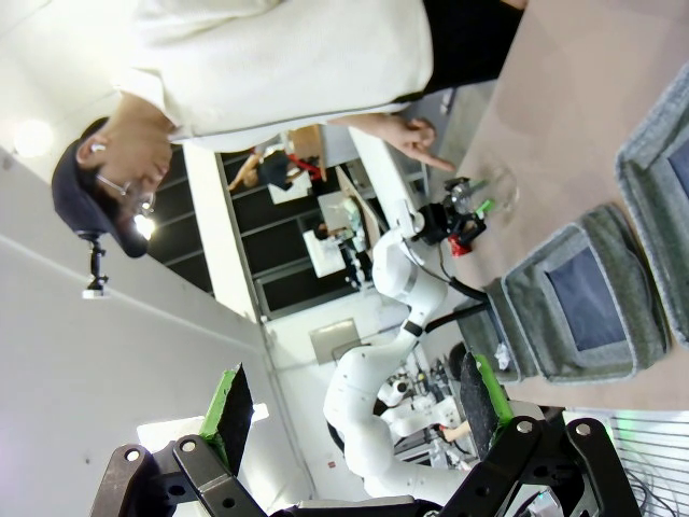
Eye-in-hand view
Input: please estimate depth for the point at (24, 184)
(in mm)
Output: Approximately 1616 mm
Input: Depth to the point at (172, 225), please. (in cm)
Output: Approximately 510.4 cm
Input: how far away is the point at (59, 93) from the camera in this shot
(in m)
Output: Approximately 2.942 m
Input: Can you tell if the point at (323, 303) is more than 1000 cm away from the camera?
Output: No
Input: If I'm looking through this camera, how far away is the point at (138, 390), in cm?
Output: Approximately 223.9 cm
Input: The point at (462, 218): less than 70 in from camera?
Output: Yes
